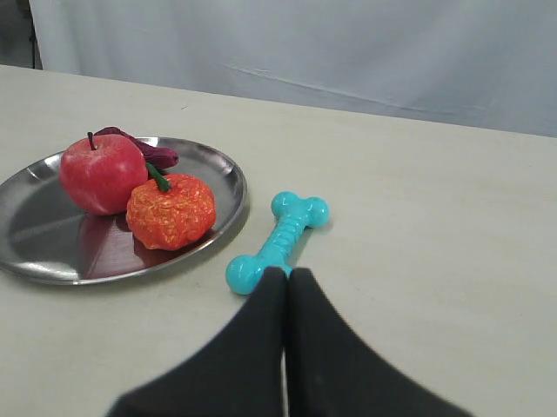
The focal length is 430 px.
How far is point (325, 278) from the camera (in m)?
0.362
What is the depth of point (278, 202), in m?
0.416
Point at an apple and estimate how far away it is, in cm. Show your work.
Location: (103, 167)
Opposite edges: (77, 205), (126, 137)
Span in the image = sqrt((126 - 77)^2 + (205 - 137)^2) = 84 px
Actual span ≈ 7.7 cm
Distance from the camera = focal length * actual span / span in the image = 430 * 7.7 / 84 = 39.4 cm
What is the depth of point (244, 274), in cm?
33.1
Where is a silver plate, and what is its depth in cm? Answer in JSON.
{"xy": [53, 243], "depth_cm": 38.7}
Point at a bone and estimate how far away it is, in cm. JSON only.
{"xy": [297, 213], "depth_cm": 39.7}
